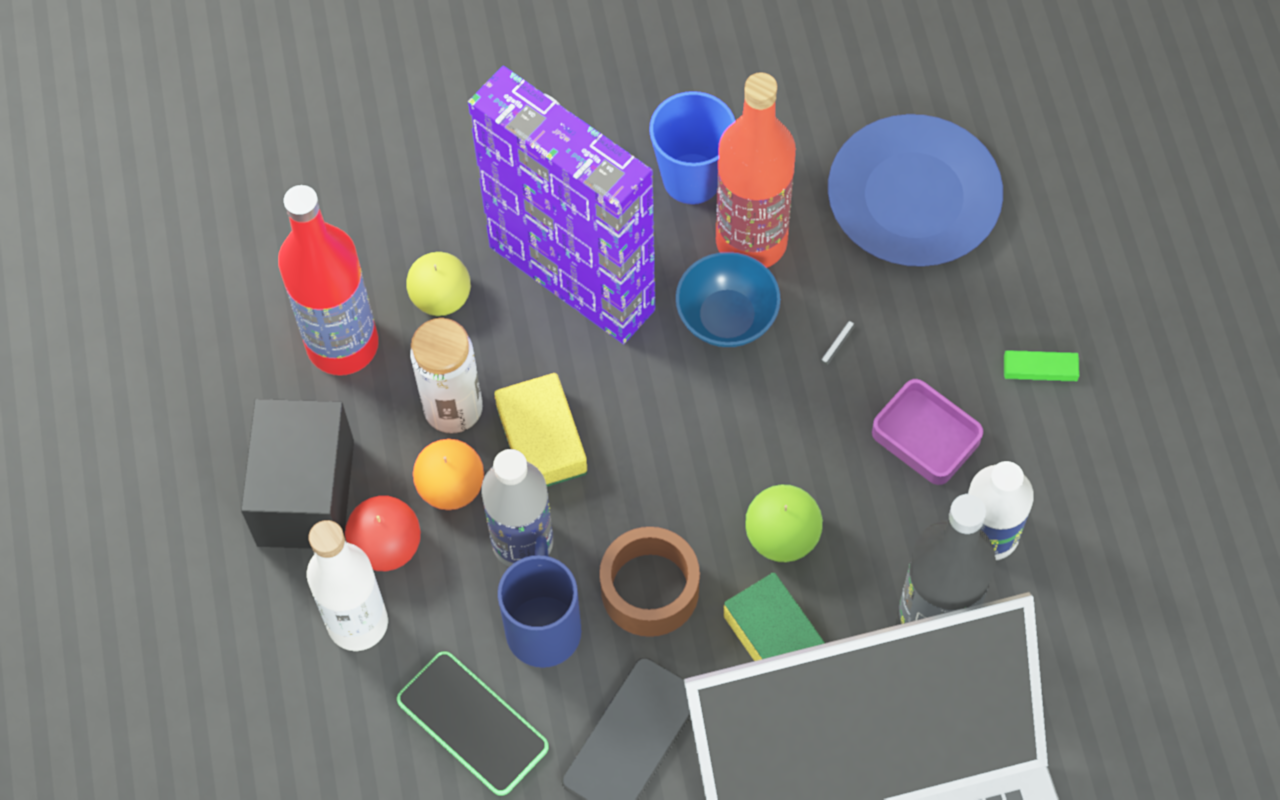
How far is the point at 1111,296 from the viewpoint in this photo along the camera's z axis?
247.8 centimetres

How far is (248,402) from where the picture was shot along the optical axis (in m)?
2.440

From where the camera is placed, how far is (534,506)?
2.235 meters

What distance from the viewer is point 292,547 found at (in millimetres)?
2369

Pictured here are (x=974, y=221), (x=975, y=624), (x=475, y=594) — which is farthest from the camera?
(x=974, y=221)

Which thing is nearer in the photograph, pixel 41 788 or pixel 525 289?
pixel 41 788

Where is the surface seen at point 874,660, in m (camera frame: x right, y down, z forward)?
(0.214, 0.238, 2.150)

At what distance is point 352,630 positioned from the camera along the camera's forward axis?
2272mm

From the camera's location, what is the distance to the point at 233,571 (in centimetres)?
236.2

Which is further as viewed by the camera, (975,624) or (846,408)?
(846,408)

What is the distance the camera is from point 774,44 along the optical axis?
2.616 meters

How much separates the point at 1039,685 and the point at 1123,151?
658 millimetres

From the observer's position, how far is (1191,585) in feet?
7.682

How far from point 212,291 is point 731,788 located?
0.782m

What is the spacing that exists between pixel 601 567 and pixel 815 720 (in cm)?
27.6

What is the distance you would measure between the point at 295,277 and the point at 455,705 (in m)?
0.444

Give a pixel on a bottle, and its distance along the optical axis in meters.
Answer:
[1003, 504], 2.253 meters

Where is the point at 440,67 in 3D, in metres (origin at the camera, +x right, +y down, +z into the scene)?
(-0.221, -0.369, 2.610)
